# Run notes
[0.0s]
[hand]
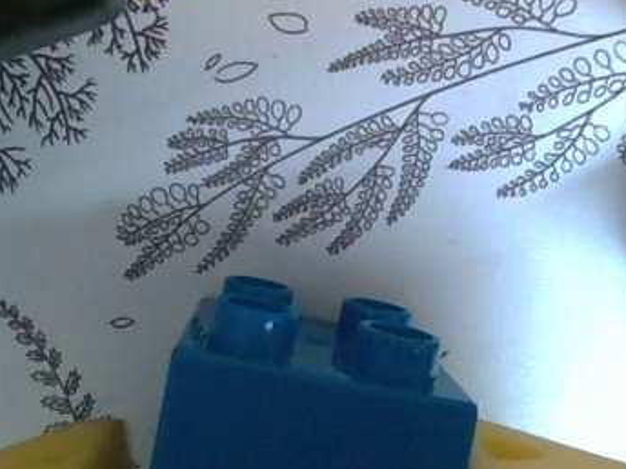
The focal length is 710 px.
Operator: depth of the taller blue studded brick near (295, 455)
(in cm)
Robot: 7.3 cm
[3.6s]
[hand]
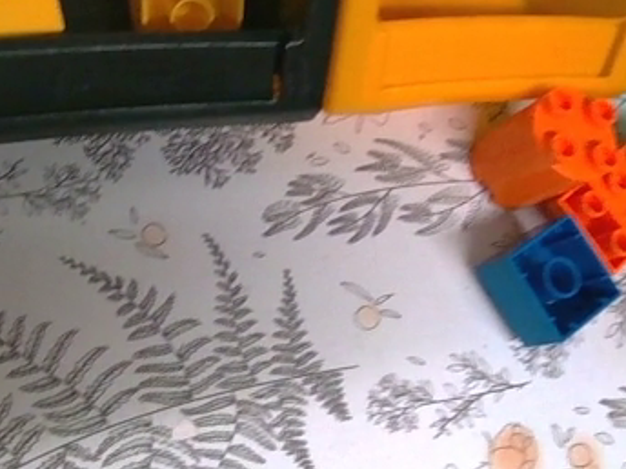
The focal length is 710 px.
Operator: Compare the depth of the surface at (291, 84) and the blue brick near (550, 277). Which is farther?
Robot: the blue brick near (550, 277)
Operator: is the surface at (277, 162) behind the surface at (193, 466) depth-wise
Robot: yep
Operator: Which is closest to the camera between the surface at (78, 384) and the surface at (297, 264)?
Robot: the surface at (78, 384)
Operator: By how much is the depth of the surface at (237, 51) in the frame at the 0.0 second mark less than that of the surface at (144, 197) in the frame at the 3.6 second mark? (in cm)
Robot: 11.8 cm
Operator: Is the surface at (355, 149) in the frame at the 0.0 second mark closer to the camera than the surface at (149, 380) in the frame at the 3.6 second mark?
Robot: yep
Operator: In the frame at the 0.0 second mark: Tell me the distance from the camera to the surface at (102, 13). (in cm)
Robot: 7.1 cm
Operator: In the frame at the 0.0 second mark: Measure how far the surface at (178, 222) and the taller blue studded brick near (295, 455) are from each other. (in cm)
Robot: 4.1 cm
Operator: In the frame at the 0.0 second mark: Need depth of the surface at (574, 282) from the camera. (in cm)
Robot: 10.5 cm
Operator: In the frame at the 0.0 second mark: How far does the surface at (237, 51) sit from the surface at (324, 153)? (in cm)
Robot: 1.9 cm
